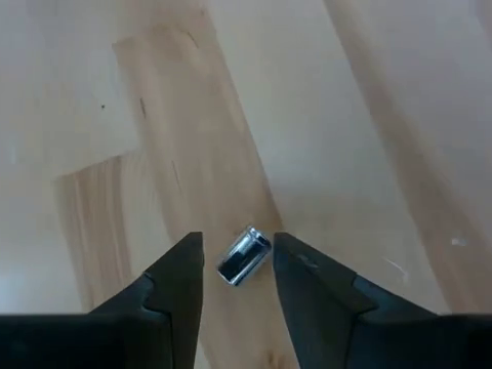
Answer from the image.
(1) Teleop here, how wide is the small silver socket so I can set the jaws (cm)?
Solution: 1.2cm.
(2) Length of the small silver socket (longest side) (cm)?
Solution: 2.1cm.
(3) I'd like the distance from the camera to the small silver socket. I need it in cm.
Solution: 11.7cm.
